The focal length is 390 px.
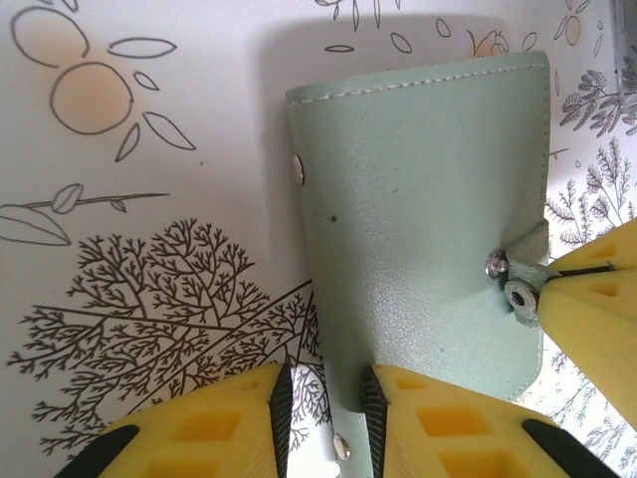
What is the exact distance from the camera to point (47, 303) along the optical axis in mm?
68

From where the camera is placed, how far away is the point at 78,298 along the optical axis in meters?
0.070

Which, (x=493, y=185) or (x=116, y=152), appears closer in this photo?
(x=116, y=152)

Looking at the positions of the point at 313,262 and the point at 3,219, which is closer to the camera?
the point at 3,219

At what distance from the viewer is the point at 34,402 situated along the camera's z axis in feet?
0.229

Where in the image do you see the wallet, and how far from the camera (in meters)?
(418,199), 0.086 meters

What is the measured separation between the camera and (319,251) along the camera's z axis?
0.082m

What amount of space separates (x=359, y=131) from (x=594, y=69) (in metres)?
0.126

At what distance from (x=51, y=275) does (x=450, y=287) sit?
0.281 ft

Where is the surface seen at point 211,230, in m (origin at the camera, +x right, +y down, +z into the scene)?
(-0.023, -0.002, 0.081)

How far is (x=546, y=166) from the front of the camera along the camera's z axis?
10.6 centimetres

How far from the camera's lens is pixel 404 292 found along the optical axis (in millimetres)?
90

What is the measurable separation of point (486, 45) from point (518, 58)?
0.024 metres

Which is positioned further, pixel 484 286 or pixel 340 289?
pixel 484 286

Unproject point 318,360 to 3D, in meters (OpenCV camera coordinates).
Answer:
(-0.001, 0.032, 0.103)

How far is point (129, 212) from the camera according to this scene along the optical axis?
0.237 feet

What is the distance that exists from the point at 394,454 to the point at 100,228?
66mm

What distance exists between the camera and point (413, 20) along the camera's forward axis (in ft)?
0.320
